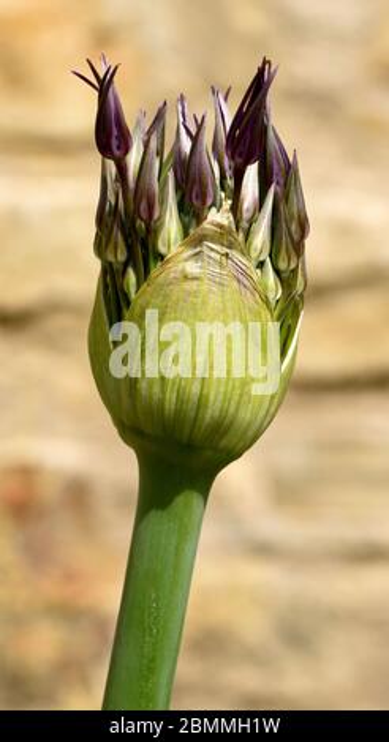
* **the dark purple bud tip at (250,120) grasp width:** 0.3 cm.
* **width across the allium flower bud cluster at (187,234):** 2.2 cm.
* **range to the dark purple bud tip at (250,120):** 24.7 cm.
